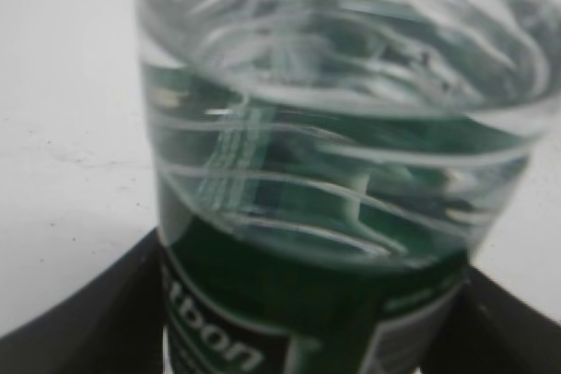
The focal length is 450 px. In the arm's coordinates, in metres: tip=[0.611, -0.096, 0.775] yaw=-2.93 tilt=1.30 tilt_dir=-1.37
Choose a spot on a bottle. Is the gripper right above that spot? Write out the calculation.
Bottle: pixel (337, 161)
Spot straight below the gripper: (287, 324)
Error right in the image ≈ 0.023 m
Error up in the image ≈ 0.078 m
Image right, in the arm's axes = (cos(yaw), sin(yaw)) = (cos(-2.93), sin(-2.93)) = (-0.978, -0.210)
Image up, in the arm's axes = (-sin(yaw), cos(yaw)) = (0.210, -0.978)
Move = error right × image right + error up × image up = 0.023 × (-0.978, -0.210) + 0.078 × (0.210, -0.978) = (-0.006, -0.081) m
Target = tip + move = (0.611, -0.096) + (-0.006, -0.081) = (0.605, -0.177) m
Distance to move = √((-0.006)² + (-0.081)²) = 0.081 m
Lined up (within 0.02 m)? 0.081 ≥ 0.02, so no
